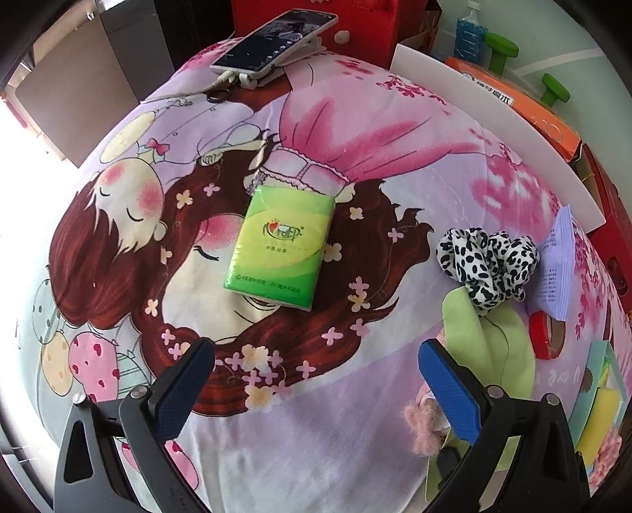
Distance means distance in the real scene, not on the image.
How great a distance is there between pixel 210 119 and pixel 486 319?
0.850 ft

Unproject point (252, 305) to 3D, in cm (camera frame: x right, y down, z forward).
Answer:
(-3.7, 2.0, 13.9)

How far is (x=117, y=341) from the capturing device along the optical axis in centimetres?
12.3

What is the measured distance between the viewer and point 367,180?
0.533 ft

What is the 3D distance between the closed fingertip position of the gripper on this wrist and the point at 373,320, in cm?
3.6

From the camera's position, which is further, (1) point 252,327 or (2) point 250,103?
(2) point 250,103

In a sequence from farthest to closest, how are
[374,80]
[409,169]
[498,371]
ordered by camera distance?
[374,80] > [409,169] > [498,371]

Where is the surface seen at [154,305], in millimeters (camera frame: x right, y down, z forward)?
(-105, 22, 134)

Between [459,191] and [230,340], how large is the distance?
0.20 m

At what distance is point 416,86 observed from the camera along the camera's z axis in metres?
0.21

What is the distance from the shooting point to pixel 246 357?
129 mm

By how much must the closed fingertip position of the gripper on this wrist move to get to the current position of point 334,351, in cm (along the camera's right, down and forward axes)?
(1.1, 1.0, 0.1)

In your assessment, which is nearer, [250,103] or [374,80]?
[250,103]

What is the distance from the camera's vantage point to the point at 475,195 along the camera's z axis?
0.17m

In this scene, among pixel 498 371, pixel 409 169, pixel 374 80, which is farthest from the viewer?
pixel 374 80

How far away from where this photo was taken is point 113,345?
0.400 feet

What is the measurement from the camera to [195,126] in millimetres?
160

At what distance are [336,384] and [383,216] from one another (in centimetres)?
11.0

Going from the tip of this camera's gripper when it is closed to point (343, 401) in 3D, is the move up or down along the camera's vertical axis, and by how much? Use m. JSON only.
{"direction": "down", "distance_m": 0.039}

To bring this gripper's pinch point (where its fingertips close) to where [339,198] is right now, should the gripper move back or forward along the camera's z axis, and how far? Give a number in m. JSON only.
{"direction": "forward", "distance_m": 0.026}

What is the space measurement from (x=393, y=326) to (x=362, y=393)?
0.04m

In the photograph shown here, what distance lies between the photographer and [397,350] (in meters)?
0.13

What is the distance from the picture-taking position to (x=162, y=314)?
13.3cm

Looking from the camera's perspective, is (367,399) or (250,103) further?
(250,103)

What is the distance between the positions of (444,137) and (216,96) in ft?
0.73

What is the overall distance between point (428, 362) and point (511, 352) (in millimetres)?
76

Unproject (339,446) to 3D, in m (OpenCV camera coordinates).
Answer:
(0.014, 0.103, 0.115)
